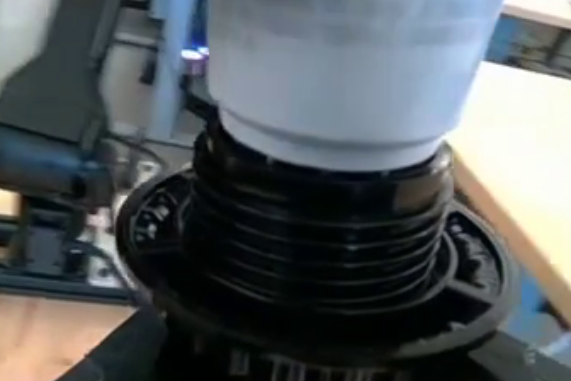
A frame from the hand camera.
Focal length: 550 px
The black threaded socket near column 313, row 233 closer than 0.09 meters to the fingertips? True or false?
true
